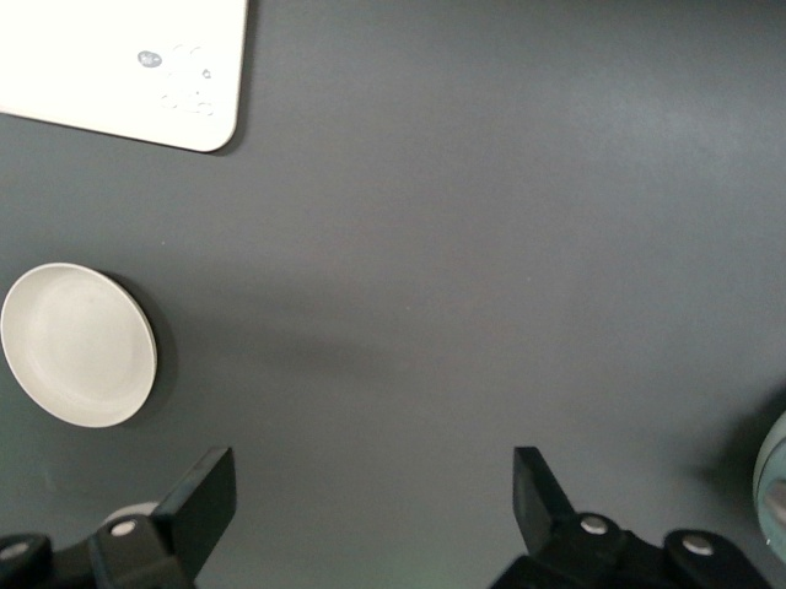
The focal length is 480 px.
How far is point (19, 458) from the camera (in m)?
0.637
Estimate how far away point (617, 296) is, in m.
0.464
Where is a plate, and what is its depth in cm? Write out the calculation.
Pixel: (77, 336)
Endpoints: (16, 281), (140, 406)
Apparent size = sqrt((140 - 16)^2 + (406 - 281)^2) = 176 px
Actual size: about 20.0 cm
Depth = focal length * actual size / apparent size = 480 * 20.0 / 176 = 54.5 cm
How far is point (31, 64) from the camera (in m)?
0.503
